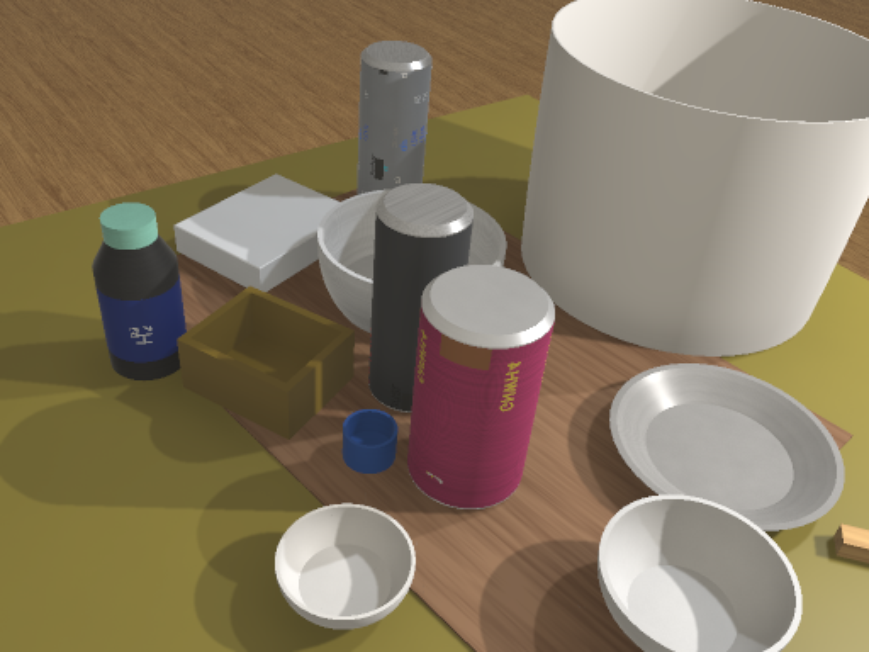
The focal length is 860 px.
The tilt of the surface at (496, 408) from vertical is 0 deg.
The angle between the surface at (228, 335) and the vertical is 0 deg.
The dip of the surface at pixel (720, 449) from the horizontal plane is 0 deg.
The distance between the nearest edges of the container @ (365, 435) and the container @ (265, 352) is 2.9 cm.
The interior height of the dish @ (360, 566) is 1.9 cm.
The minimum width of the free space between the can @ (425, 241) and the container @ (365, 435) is 2.1 cm.
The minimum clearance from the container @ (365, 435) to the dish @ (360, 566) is 4.1 cm.
